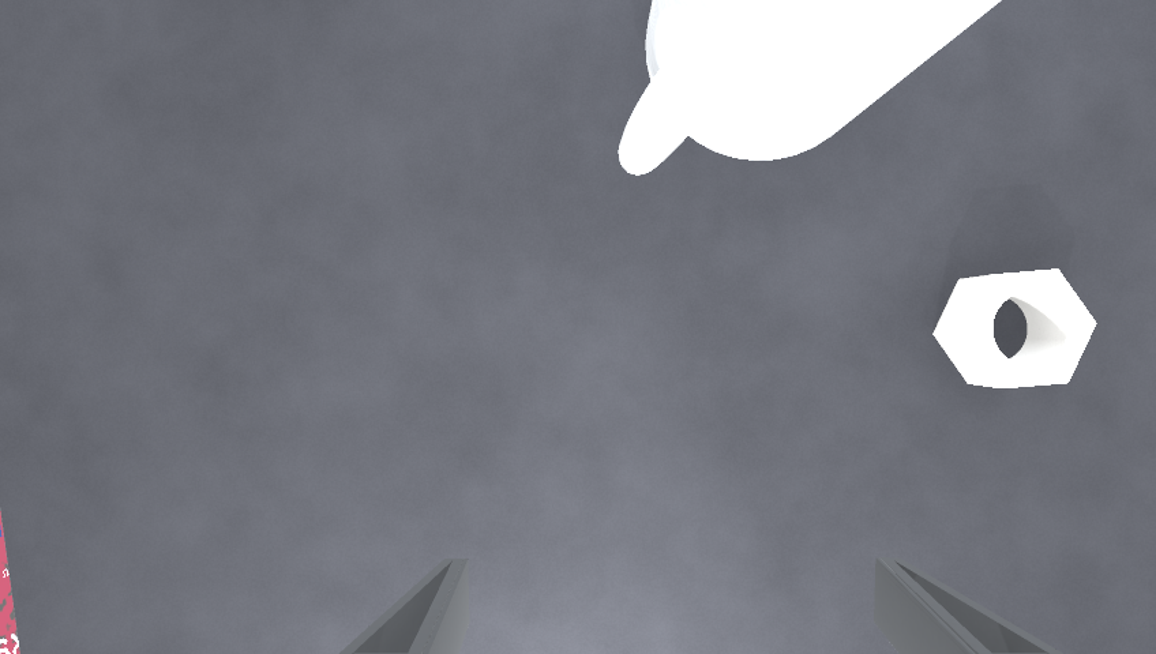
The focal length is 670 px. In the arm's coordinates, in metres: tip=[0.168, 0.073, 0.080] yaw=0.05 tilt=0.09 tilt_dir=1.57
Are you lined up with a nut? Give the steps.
Nut: pixel (1046, 334)
Where the gripper would land: (622, 440)
Error right in the image ≈ 0.148 m
Error up in the image ≈ 0.037 m
Image right, in the arm's axes = (cos(yaw), sin(yaw)) = (cos(0.05), sin(0.05)) = (0.999, 0.050)
Image up, in the arm's axes = (-sin(yaw), cos(yaw)) = (-0.050, 0.999)
Move = error right × image right + error up × image up = 0.148 × (0.999, 0.050) + 0.037 × (-0.050, 0.999) = (0.146, 0.044) m
Target = tip + move = (0.168, 0.073) + (0.146, 0.044) = (0.314, 0.117) m
Distance to move = √(0.146² + 0.044²) = 0.152 m
Lined up (within 0.02 m)? 0.152 ≥ 0.02, so no
